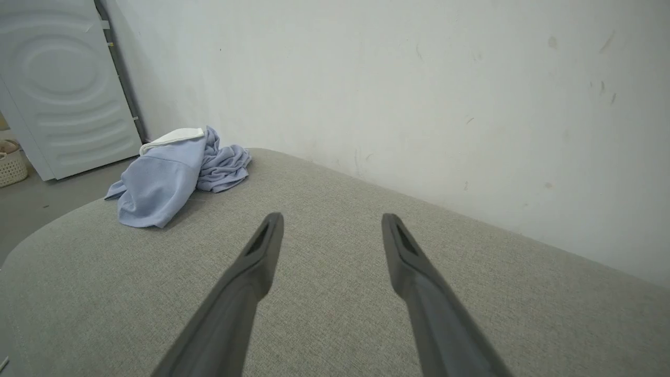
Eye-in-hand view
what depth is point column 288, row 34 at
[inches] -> Roughly 24.6 in
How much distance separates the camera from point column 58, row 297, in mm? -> Roughly 280 mm
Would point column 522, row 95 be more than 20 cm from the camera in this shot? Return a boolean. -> True
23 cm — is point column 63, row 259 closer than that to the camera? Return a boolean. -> False
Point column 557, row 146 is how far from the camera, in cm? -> Roughly 39.4 cm
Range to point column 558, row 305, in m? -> Roughly 0.258 m
